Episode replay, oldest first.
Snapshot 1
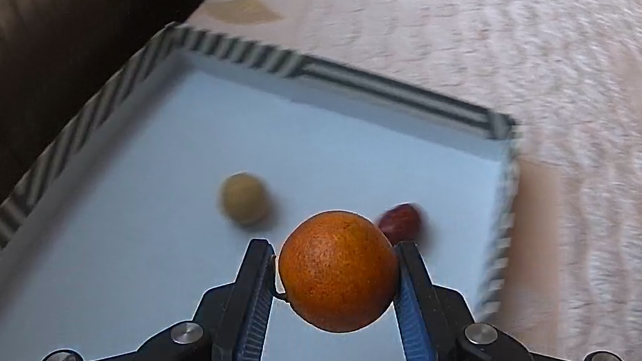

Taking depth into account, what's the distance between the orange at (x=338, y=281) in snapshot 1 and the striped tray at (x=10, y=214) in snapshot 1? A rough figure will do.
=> They're about 0.18 m apart.
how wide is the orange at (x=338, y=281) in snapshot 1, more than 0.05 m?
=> no
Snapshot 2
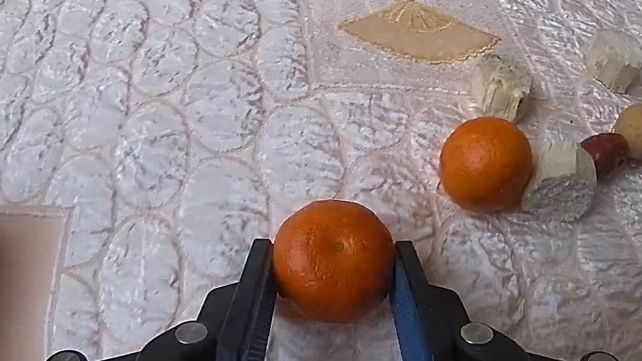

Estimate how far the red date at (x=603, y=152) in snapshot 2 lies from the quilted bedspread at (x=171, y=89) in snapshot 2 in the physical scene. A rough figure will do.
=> Just about 0.18 m.
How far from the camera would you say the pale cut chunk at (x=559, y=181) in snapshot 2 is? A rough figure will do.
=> The pale cut chunk at (x=559, y=181) in snapshot 2 sits about 0.13 m away.
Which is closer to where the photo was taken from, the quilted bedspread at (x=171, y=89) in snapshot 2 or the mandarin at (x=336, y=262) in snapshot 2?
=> The mandarin, it seems.
